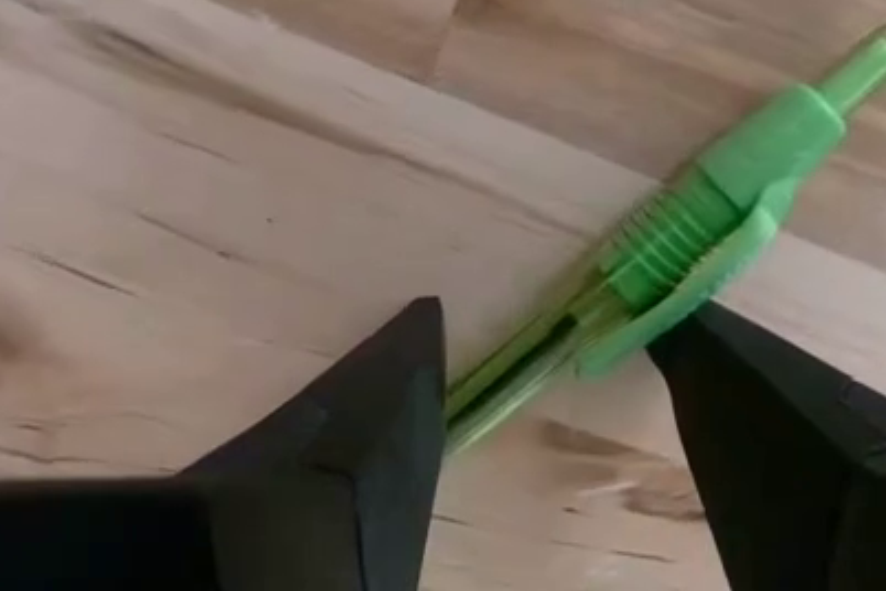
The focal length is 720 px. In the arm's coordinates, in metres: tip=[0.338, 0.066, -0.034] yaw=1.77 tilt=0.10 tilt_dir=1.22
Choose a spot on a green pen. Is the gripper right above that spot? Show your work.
Green pen: at (686, 221)
Where the gripper would land: (559, 319)
Error right in the picture: about 0.009 m
Error up in the picture: about 0.028 m
Picture right, in the arm's axes = (cos(yaw), sin(yaw)) = (cos(1.77), sin(1.77)) = (-0.198, 0.980)
Picture up, in the arm's axes = (-sin(yaw), cos(yaw)) = (-0.980, -0.198)
Move = error right * picture right + error up * picture up = 0.009 * (-0.198, 0.980) + 0.028 * (-0.980, -0.198) = (-0.029, 0.003) m
Goal = tip + move = (0.338, 0.066) + (-0.029, 0.003) = (0.309, 0.069) m
Length of the move = sqrt((-0.029)^2 + 0.003^2) = 0.029 m
Lined up (within 0.02 m)? 0.029 >= 0.02, so no
